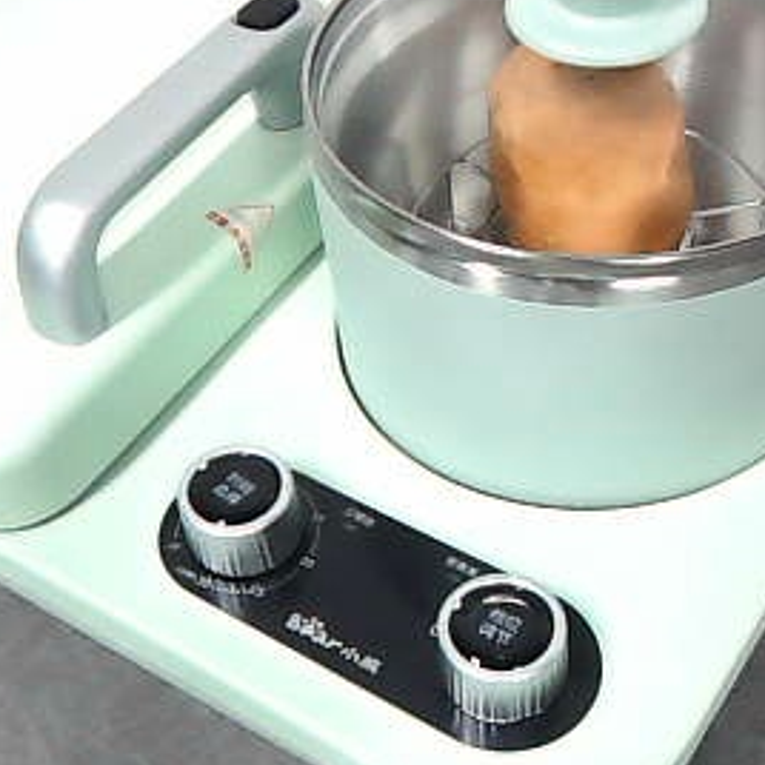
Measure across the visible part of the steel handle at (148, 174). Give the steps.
Actual span: about 13.4 cm
Opposite edges: (24, 303), (319, 0)
Apparent span = sqrt((319 - 24)^2 + (303 - 0)^2) = 423 px
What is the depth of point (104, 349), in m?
0.375
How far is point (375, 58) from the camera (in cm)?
36.6
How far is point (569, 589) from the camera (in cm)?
35.1
